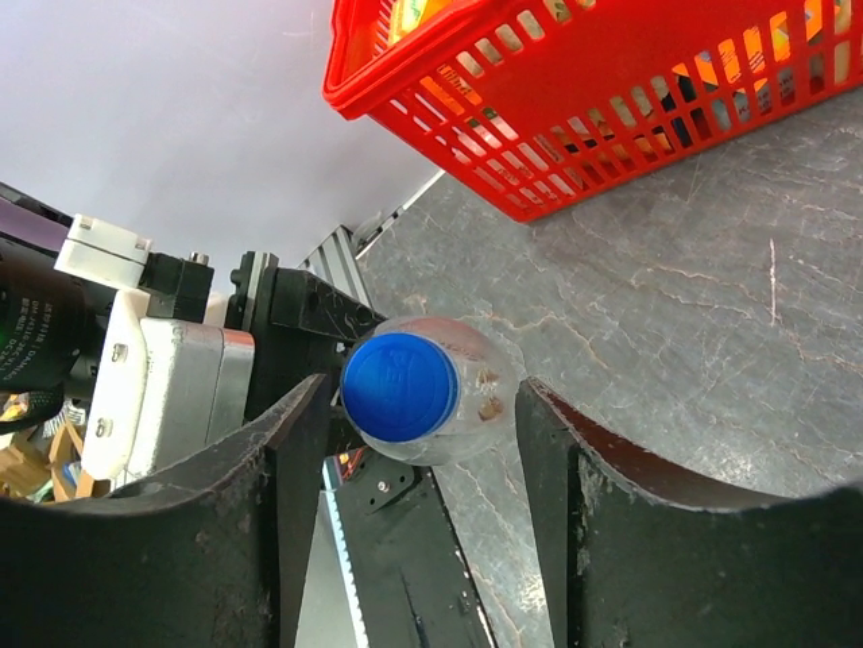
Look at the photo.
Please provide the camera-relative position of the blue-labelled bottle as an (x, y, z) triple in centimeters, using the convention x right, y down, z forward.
(0.0, 1.6, 14.0)

